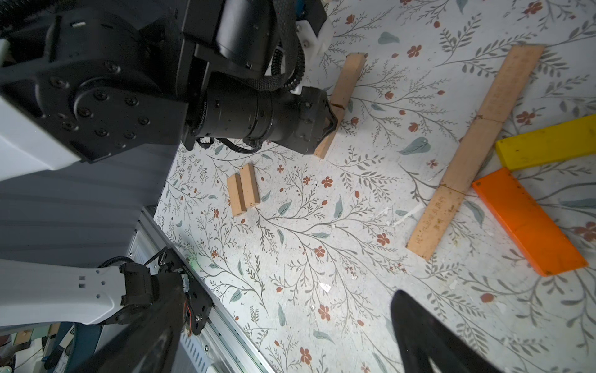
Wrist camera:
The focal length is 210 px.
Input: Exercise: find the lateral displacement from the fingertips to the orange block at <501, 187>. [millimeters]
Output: 204 mm right
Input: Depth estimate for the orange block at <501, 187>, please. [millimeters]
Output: around 200 mm
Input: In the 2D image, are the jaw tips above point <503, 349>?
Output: yes
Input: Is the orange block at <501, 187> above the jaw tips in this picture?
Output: yes
